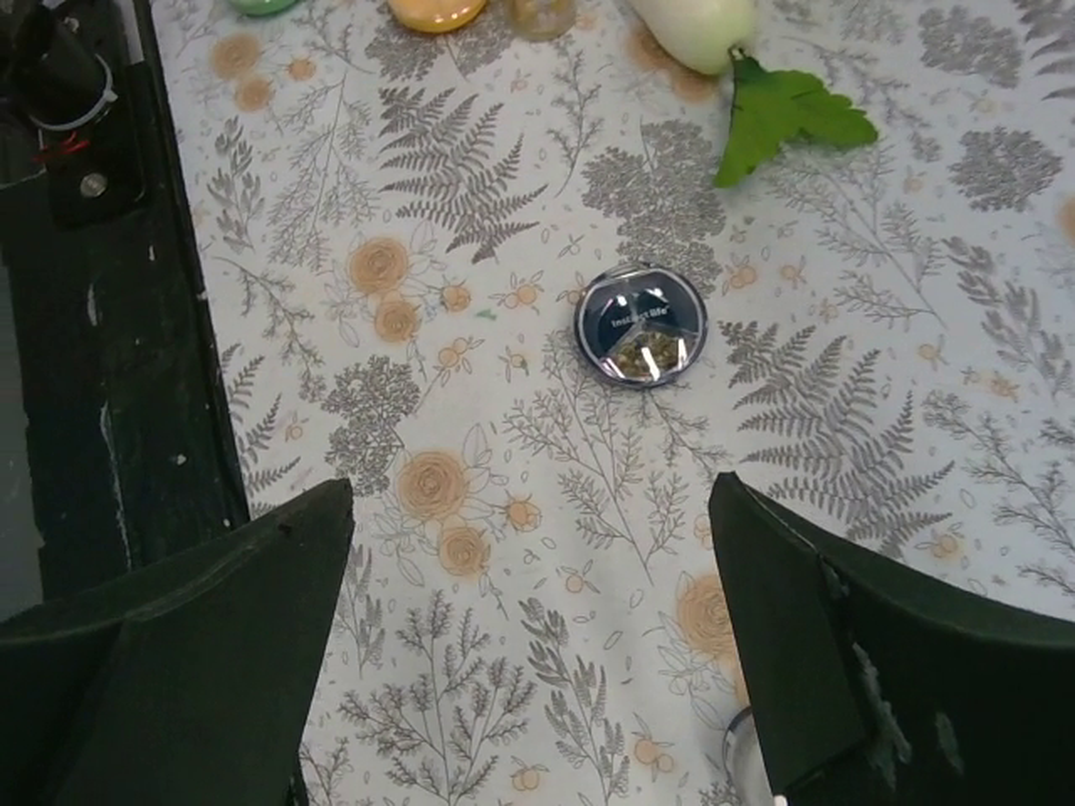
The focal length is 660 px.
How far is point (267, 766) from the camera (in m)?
0.105
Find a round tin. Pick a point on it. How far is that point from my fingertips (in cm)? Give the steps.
Where the fingertips would meet: pixel (532, 495), depth ≈ 14.9 cm
Round tin: pixel (640, 314), depth ≈ 36.7 cm
Forward = object depth − fingertip depth = 36.7 − 14.9 = 21.8 cm
Right of the fingertips ≈ 5.8 cm
Down from the fingertips ≈ -7.2 cm
Total distance = √(forward² + right² + down²) = √(21.8² + 5.8² + (-7.2)²) = 23.7 cm
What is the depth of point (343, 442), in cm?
39.0
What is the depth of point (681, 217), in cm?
40.5
